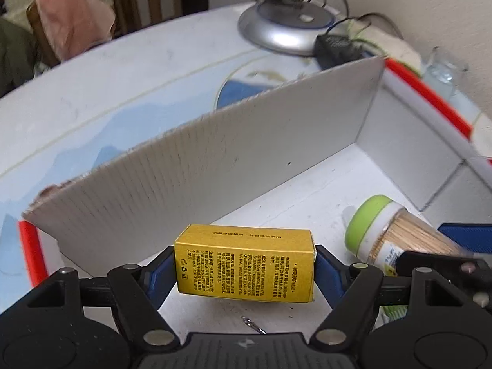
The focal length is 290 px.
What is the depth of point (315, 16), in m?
0.404
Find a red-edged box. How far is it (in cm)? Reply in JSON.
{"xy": [440, 104], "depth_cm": 18.0}
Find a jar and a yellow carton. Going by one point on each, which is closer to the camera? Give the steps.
Jar: pixel (393, 234), depth ≈ 15.2 cm
Yellow carton: pixel (245, 264), depth ≈ 12.8 cm
Comparison: 12.8 < 15.2
Closer to the camera: yellow carton
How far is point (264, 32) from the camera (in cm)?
38.8
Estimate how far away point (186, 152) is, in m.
0.163
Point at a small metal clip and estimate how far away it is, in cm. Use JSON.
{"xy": [253, 326], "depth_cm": 19.1}
